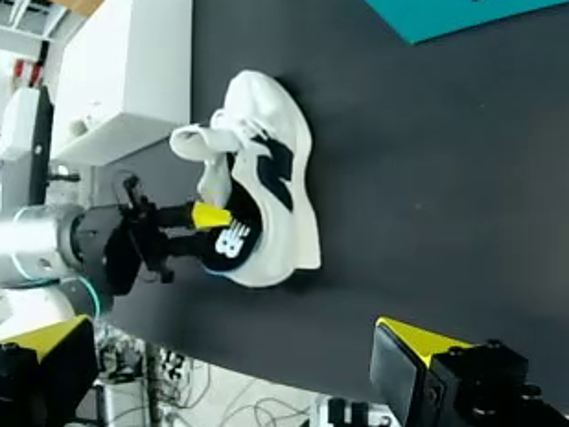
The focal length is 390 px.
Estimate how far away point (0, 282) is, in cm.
47.5
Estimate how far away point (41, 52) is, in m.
4.807
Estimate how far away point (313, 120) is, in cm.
49.4
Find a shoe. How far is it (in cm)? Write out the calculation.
Location: (253, 148)
Opposite edges: (199, 194), (305, 165)
Apparent size = √((305 - 199)² + (194 - 165)²) = 110 px
Physical size ≈ 13.6 cm
Depth = focal length × physical size / apparent size = 390 × 13.6 / 110 = 48.2 cm
